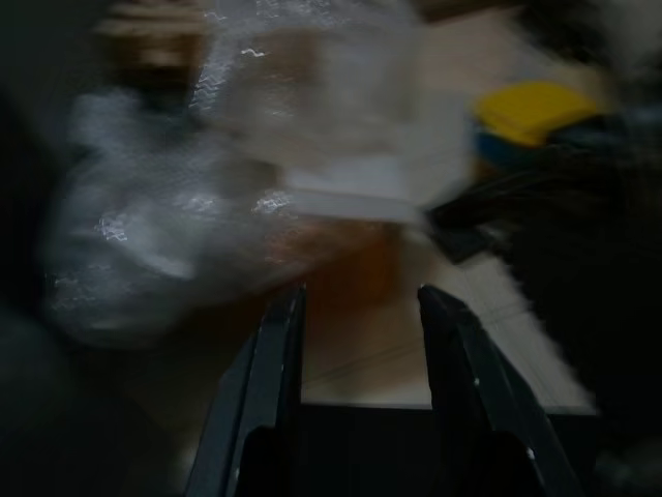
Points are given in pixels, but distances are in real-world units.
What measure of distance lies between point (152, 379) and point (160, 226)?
0.428 m

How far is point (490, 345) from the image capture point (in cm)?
8.3

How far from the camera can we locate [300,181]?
2.121 feet

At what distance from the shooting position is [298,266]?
0.682m

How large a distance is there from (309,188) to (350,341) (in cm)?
40.5

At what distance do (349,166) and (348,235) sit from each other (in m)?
0.124

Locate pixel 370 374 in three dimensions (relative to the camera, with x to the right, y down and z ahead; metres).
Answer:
(0.082, 0.265, 0.865)

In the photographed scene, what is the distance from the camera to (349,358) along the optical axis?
2.914 feet

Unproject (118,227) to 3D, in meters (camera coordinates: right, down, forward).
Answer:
(-0.322, -0.032, 0.616)

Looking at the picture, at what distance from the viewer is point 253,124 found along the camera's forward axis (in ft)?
2.040

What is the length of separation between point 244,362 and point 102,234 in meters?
0.630

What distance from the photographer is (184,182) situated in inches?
24.87

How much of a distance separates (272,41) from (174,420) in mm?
741

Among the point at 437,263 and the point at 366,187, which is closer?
the point at 366,187

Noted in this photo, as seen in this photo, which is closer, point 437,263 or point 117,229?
point 117,229

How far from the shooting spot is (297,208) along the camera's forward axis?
0.616m

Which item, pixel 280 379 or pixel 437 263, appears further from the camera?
pixel 437 263

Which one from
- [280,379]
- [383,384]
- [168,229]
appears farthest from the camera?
[383,384]

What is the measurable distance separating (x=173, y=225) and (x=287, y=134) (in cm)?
22.2

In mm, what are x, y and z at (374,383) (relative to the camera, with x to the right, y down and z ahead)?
(89, 281, 853)

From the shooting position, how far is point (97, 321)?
0.598 metres

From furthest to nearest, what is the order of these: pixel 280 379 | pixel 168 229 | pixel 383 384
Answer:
pixel 383 384 → pixel 168 229 → pixel 280 379

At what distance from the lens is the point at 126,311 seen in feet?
1.982
